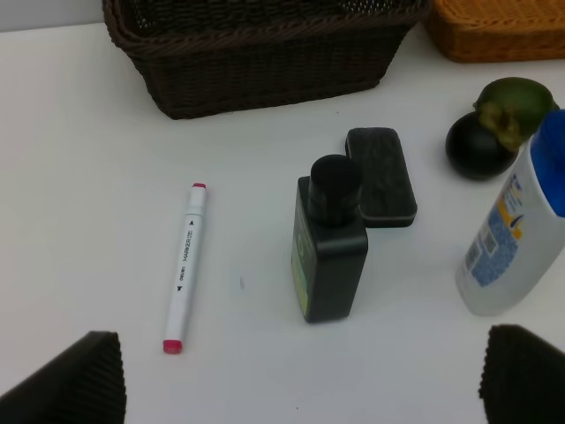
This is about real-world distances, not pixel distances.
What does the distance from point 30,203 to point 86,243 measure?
0.217ft

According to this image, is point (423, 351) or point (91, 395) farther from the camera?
point (423, 351)

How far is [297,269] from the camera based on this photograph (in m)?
0.397

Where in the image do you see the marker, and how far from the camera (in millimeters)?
(184, 269), 412 millimeters

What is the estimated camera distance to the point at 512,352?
0.104m

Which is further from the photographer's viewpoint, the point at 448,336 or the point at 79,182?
the point at 79,182

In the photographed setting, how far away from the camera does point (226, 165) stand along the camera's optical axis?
0.494 metres

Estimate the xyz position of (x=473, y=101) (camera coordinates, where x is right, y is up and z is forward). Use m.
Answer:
(0.195, 0.120, 0.565)

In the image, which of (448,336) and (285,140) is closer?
(448,336)

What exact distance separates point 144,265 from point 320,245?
0.171 m

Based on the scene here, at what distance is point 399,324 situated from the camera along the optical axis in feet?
1.337

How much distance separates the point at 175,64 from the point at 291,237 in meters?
0.176

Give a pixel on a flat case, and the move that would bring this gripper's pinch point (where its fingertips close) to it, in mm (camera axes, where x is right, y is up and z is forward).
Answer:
(381,176), offset (80, 65, 351)

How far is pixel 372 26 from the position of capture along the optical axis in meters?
0.470

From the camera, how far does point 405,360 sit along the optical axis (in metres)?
0.391

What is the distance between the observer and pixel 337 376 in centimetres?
38.0

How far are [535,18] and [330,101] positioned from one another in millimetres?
232

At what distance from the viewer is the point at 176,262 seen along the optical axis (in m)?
0.430

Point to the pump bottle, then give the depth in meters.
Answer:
(328, 252), 0.323 meters

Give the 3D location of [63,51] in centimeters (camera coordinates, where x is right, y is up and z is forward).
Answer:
(-23.9, 17.4, 57.6)
